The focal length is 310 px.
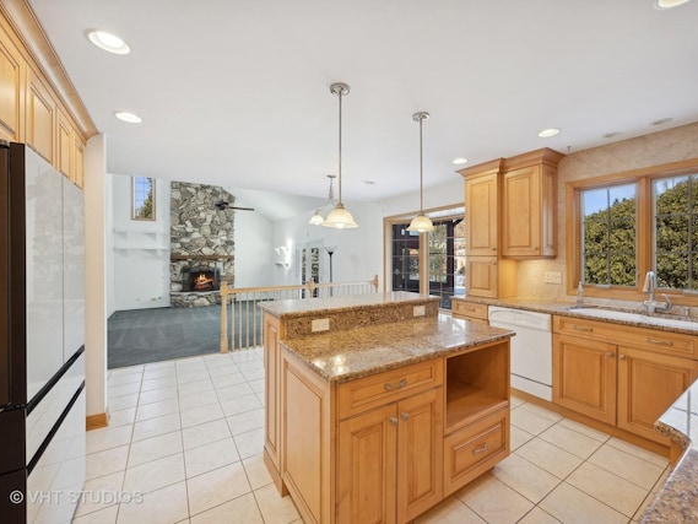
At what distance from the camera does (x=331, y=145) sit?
9.98 feet

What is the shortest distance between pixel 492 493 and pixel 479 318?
1.74 metres

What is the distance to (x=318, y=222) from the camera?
419cm

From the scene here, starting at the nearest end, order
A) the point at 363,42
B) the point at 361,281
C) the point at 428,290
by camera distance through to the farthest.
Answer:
the point at 363,42, the point at 428,290, the point at 361,281

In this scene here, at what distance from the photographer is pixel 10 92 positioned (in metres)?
1.45

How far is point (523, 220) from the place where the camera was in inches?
126

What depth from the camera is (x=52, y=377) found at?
4.61 feet

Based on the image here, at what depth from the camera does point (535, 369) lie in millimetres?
2885

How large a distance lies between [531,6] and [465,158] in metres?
2.11

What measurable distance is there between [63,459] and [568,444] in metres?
3.17

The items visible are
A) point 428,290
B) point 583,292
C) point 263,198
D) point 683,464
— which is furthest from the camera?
point 263,198

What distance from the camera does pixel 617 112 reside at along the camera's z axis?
7.36ft

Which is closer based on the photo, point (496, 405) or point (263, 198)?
point (496, 405)

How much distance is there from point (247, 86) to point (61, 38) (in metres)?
0.87

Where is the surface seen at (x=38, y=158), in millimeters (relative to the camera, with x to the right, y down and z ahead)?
(-1219, -406, 1282)

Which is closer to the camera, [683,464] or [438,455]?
[683,464]

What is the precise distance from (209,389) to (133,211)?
743 cm

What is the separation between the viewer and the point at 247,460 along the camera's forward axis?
2257 mm

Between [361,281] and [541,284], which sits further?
[361,281]

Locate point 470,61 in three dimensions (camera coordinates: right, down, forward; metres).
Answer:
(0.68, -1.11, 1.71)

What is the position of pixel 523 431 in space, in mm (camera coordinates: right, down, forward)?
(1438, 1391, 2506)

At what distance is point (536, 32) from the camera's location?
1472mm

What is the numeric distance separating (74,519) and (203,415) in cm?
114
